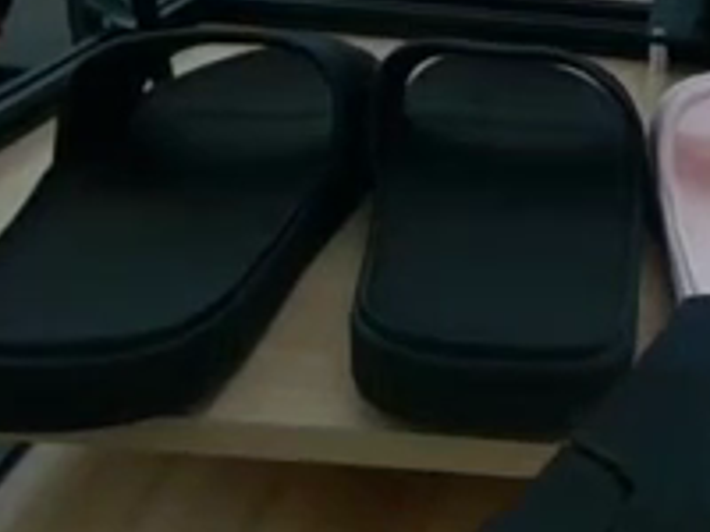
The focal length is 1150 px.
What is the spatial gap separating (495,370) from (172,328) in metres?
0.088

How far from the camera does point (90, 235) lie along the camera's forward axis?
376 mm

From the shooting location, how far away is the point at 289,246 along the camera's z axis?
38.1 centimetres

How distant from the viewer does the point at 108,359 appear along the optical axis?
318mm

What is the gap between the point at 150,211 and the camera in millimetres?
392

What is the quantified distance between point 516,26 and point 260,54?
294mm

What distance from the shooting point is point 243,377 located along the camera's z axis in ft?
1.148

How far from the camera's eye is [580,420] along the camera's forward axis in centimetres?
29.6

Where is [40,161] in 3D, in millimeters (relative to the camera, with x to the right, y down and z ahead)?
(-151, -54, 627)

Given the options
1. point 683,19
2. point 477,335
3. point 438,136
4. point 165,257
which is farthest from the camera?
point 683,19

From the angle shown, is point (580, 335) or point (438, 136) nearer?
point (580, 335)

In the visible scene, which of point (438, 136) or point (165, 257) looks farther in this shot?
point (438, 136)

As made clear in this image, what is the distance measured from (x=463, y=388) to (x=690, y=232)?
0.101 metres

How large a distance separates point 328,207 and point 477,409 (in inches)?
5.22

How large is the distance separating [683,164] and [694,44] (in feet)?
1.208

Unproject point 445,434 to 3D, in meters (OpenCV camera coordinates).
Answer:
(0.025, 0.044, 0.311)

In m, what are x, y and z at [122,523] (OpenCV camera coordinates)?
(-0.066, 0.076, 0.379)

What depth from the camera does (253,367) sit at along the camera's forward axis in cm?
35.4

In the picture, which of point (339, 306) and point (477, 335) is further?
point (339, 306)

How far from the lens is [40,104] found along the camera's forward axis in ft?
2.214

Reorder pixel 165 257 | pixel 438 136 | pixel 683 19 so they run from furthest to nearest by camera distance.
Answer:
1. pixel 683 19
2. pixel 438 136
3. pixel 165 257

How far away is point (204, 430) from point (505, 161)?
146 mm

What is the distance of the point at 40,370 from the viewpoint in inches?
12.47
